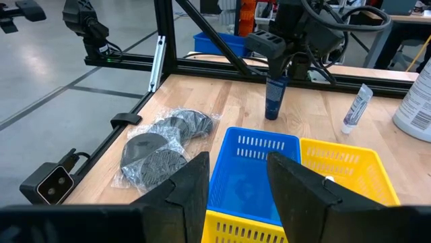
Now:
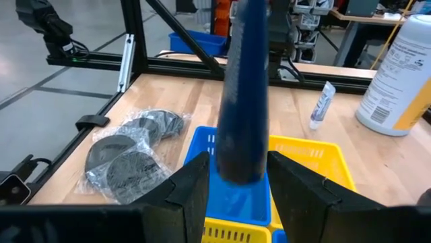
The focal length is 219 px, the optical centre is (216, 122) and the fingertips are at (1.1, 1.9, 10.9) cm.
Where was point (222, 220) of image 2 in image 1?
[249, 220]
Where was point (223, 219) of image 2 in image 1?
[251, 218]
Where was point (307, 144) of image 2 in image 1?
[340, 148]
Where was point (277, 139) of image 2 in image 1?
[307, 142]
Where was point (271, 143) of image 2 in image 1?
[302, 146]
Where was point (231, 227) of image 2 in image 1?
[259, 228]
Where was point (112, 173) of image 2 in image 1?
[146, 169]
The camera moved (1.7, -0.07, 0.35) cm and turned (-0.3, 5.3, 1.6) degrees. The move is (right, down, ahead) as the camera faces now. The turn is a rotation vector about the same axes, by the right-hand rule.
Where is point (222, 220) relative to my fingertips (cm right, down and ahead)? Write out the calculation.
Match in image 1: (249, 220)
Lens distortion: small
Without the rotation = (249, 220) rotated by (0.3, -5.3, -1.6) degrees = (231, 217)
Shift in x = 231 - 222 = 9 px, too small to triangulate
Depth by eye ~ 23.1 cm
Right of the camera = (x - centre x) * depth / focal length = (222 - 216) * 23.1 / 219 = 0.6 cm
Down from the camera = (y - centre y) * depth / focal length = (220 - 122) * 23.1 / 219 = 10.3 cm
From the fingertips = (right, down, depth) - fingertips = (0.6, 10.3, 23.1) - (1.1, 1.9, 10.9) = (-0.5, 8.4, 12.2) cm
Would closing now pinch that exact spot? no
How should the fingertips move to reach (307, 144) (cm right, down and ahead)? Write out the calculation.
Match in image 1: (340, 148)
Lens distortion: small
Without the rotation = (340, 148) rotated by (0.3, -5.3, -1.6) degrees = (315, 143)
Shift in x = 315 - 307 = 8 px, too small to triangulate
Depth by eye ~ 34.0 cm
Right of the camera = (x - centre x) * depth / focal length = (307 - 216) * 34.0 / 219 = 14.1 cm
Down from the camera = (y - centre y) * depth / focal length = (144 - 122) * 34.0 / 219 = 3.4 cm
From the fingertips = (right, down, depth) - fingertips = (14.1, 3.4, 34.0) - (1.1, 1.9, 10.9) = (13.0, 1.5, 23.1) cm
Would closing now pinch that exact spot? no
